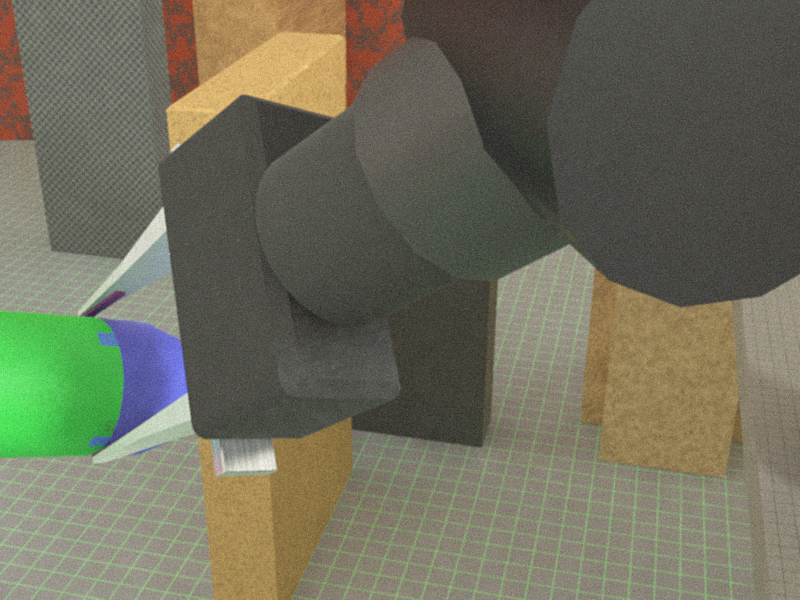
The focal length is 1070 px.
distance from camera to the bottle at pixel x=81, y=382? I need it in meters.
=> 0.431 meters
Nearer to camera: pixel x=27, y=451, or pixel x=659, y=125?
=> Pixel x=659, y=125
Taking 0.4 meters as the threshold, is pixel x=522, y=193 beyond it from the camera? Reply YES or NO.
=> NO
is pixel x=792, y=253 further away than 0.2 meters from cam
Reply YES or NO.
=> YES
